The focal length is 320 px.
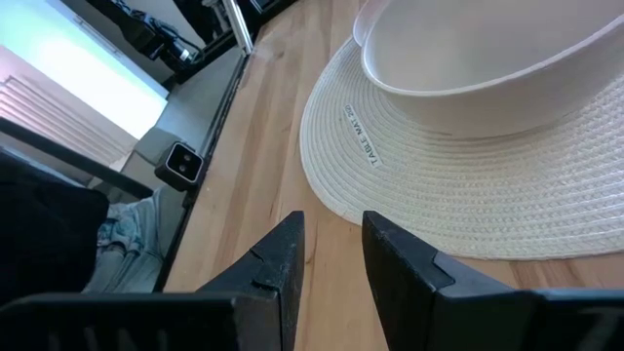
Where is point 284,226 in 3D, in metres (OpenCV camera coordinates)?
(-0.008, 0.014, 0.092)

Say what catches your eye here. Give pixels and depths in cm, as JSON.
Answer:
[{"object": "round white woven mat", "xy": [458, 209], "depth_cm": 18.6}]

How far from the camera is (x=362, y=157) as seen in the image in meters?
0.26

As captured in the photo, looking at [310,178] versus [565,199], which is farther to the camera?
[310,178]

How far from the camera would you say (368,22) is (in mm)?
384

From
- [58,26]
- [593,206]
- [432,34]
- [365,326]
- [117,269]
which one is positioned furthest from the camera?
[58,26]

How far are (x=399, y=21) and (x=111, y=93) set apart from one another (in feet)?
12.53

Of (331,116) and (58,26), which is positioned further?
(58,26)

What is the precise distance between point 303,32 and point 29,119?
363.6cm

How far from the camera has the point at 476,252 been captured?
16.8cm

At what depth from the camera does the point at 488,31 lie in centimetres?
23.2

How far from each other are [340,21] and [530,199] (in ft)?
1.23

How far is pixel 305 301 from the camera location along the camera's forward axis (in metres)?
0.21

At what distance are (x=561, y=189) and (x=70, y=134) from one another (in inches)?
157.79

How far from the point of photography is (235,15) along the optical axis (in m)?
0.62

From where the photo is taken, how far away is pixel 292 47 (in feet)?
1.66

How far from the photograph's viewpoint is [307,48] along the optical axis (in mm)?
465

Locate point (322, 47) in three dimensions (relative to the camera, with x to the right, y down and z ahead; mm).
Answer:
(14, -178, 436)
